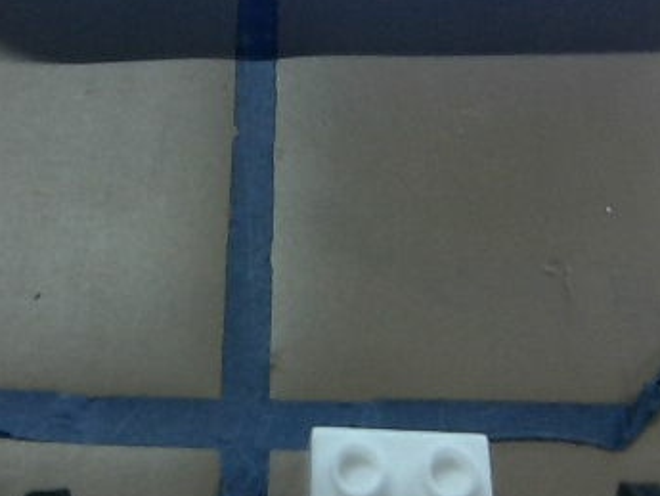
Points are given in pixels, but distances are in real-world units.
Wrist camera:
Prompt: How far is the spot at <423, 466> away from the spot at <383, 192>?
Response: 71 mm.

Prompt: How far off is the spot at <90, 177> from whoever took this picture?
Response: 204 mm.

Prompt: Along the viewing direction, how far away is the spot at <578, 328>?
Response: 198 mm.

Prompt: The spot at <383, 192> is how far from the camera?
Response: 208 mm.

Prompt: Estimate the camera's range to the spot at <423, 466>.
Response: 159 mm.

